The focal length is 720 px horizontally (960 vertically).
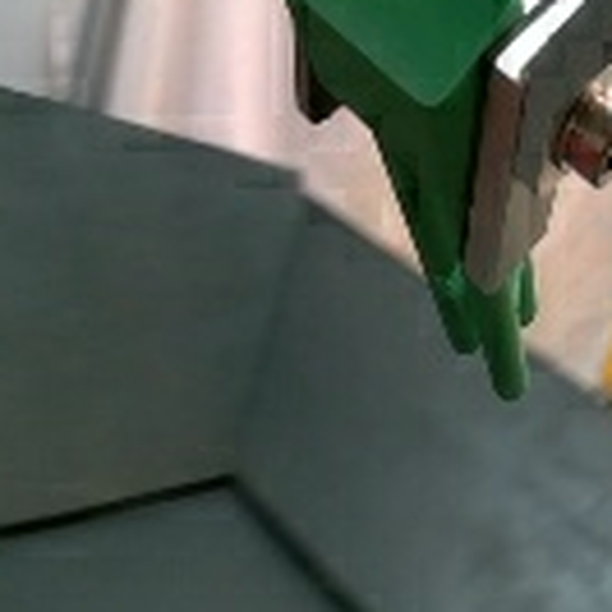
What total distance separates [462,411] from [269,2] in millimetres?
473

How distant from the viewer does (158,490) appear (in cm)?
49.6

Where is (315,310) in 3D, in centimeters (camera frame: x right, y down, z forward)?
(0.9, 0.3, 60.4)

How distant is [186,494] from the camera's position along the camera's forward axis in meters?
0.521

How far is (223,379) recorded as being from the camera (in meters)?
0.558

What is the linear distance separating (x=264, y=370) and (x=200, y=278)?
0.077m

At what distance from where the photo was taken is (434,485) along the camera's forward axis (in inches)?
19.84

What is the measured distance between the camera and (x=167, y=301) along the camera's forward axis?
0.530 m

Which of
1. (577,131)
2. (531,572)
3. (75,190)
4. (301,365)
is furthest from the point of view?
(301,365)

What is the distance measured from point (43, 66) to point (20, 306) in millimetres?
659

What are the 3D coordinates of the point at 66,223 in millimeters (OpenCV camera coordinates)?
(-154, -40, 480)

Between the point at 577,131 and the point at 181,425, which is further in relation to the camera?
the point at 181,425

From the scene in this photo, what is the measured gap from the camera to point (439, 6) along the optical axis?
0.374 feet

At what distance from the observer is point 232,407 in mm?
560

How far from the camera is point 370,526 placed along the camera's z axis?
1.636 ft

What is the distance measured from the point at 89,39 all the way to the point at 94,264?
1.919 feet

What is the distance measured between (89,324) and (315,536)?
0.185m

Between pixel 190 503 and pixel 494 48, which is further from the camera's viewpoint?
pixel 190 503

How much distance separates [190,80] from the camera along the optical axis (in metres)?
0.911

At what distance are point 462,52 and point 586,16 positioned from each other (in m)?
0.019

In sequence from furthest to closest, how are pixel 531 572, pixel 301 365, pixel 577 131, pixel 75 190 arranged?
pixel 301 365
pixel 75 190
pixel 531 572
pixel 577 131

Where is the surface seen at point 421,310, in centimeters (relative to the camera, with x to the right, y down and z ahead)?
(9.4, 0.3, 57.8)

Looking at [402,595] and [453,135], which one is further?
[402,595]
